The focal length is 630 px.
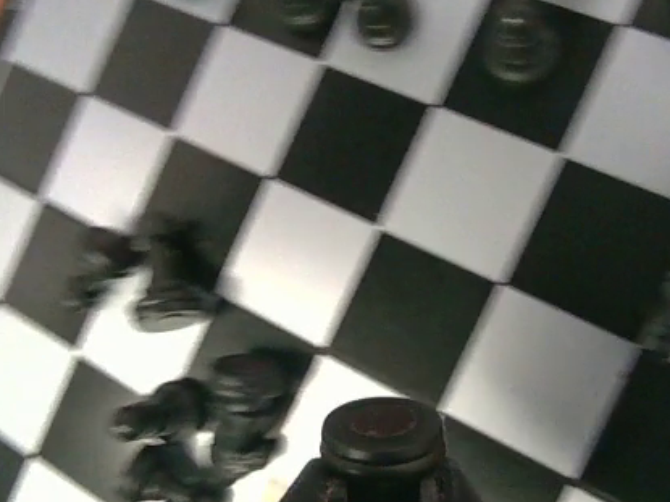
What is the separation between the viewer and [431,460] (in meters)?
0.084

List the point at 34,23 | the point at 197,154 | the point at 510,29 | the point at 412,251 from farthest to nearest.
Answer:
the point at 34,23 > the point at 197,154 > the point at 412,251 > the point at 510,29

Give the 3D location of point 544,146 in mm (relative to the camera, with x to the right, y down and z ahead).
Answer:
(47, -23, 139)

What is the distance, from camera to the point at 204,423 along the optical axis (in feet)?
0.523

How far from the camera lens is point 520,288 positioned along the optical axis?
0.138 meters

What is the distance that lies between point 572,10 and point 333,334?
0.093 meters

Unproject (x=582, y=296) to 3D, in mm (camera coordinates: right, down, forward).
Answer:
(54, 10, 134)

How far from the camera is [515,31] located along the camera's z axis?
12.6cm

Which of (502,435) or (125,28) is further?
(125,28)

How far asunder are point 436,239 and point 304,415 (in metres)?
0.053

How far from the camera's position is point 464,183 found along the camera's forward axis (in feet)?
0.474

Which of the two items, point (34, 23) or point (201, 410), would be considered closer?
point (201, 410)

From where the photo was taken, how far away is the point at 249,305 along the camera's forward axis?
159 mm

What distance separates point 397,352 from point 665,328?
58mm

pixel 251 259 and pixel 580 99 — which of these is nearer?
pixel 580 99

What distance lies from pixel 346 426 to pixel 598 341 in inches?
2.75

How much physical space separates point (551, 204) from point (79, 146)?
128mm

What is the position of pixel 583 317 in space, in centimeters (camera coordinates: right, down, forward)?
(5.4, 1.4, 13.3)

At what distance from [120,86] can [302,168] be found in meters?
0.061

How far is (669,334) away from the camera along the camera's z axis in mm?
126

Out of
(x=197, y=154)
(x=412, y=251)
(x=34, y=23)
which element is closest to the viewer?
(x=412, y=251)

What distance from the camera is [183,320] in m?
0.159

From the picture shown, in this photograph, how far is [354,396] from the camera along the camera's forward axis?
0.486ft
